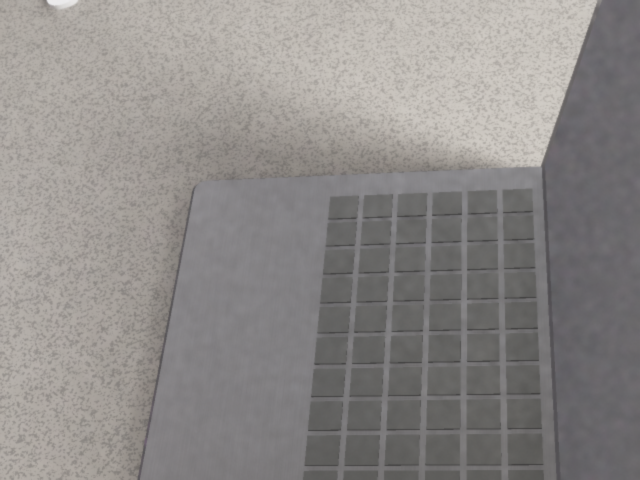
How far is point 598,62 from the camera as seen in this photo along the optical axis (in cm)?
56.9

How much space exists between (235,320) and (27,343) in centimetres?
11.9

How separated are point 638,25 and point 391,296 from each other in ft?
0.655

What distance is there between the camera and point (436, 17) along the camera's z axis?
2.583ft

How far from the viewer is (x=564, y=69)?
2.429ft

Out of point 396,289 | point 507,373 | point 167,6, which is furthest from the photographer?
point 167,6

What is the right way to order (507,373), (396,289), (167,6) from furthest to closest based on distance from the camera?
1. (167,6)
2. (396,289)
3. (507,373)

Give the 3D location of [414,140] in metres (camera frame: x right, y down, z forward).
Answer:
(0.055, -0.058, 0.722)

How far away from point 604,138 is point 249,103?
28.2cm

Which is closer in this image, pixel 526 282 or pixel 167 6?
pixel 526 282

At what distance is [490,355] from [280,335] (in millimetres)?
108

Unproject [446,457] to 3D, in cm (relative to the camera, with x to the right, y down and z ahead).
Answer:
(5.9, 10.1, 57.2)

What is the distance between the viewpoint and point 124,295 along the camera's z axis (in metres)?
0.680

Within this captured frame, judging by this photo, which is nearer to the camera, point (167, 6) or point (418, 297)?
point (418, 297)

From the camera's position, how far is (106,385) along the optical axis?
643 mm

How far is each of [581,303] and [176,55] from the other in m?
0.362

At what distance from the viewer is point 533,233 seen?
2.126 feet

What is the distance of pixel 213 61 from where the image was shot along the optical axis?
2.601 feet

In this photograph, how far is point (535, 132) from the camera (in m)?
0.711

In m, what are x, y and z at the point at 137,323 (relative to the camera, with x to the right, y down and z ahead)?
(-0.099, 0.045, 0.666)

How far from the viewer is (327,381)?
1.997ft

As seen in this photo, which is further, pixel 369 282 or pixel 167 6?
pixel 167 6

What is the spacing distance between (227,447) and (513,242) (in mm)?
184
